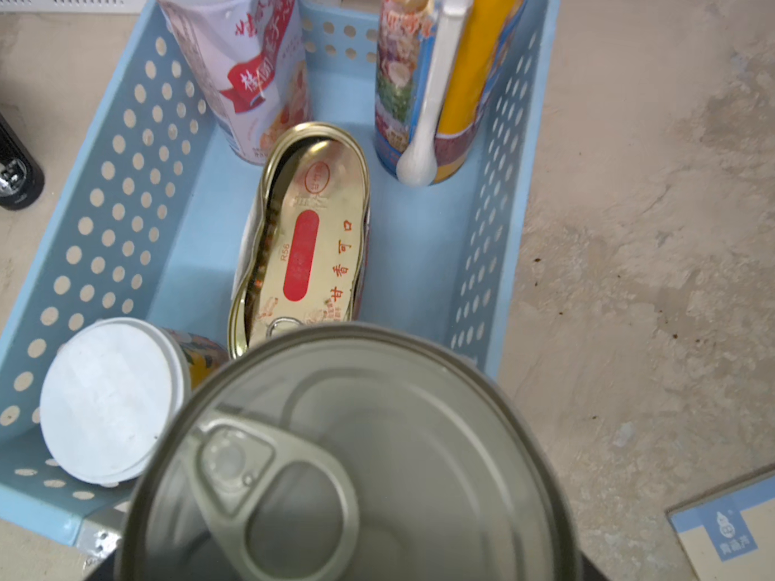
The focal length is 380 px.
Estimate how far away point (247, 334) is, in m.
0.204
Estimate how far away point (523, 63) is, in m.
0.210
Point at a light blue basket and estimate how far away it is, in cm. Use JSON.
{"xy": [139, 244], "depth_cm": 23.1}
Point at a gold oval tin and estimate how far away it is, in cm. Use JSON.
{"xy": [315, 162], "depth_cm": 22.7}
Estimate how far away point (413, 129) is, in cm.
21.1
